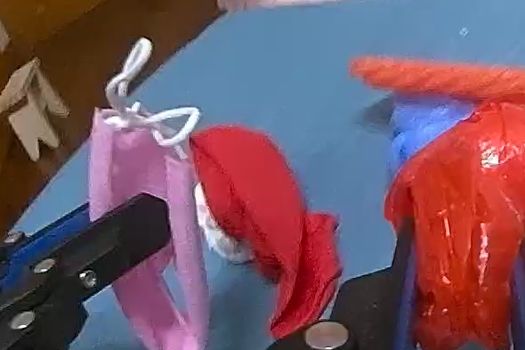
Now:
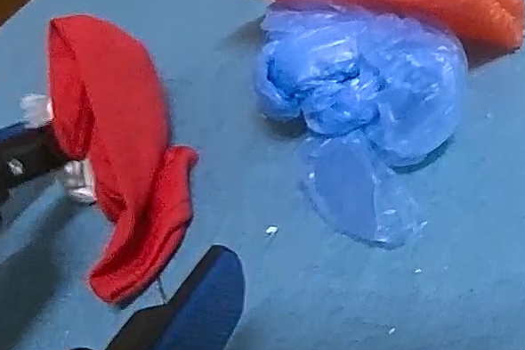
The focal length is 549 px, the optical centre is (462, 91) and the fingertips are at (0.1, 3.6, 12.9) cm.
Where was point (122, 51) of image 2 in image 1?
[260, 153]
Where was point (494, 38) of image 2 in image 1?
out of view
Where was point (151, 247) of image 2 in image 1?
[313, 296]
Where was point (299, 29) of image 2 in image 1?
[421, 123]
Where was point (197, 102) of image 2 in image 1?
[334, 173]
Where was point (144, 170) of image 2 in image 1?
[294, 240]
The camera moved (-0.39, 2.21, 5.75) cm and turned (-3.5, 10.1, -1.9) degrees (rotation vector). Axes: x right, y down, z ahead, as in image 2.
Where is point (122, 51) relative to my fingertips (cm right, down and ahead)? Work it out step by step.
In image 1: (260, 153)
Lens distortion: too large to triangulate
Estimated depth ≈ 19.3 cm
Right of the camera ≈ -14.0 cm
Down from the camera ≈ -1.7 cm
Offset = (right, down, depth) − fingertips = (-14.0, -1.7, 19.3) − (0.1, 3.6, 12.9) = (-14.1, -5.3, 6.4) cm
Between the fingers? no
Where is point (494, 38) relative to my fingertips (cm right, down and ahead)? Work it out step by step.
In image 1: out of view, so can't triangulate
Estimated depth ≈ 22.5 cm
Right of the camera = (x − centre x) × depth ÷ focal length = (494 − 462) × 22.5 ÷ 549 = 1.3 cm
Down from the camera = (y − centre y) × depth ÷ focal length = (38 − 91) × 22.5 ÷ 549 = -2.2 cm
Offset = (right, down, depth) − fingertips = (1.3, -2.2, 22.5) − (0.1, 3.6, 12.9) = (1.2, -5.8, 9.6) cm
Between the fingers? no
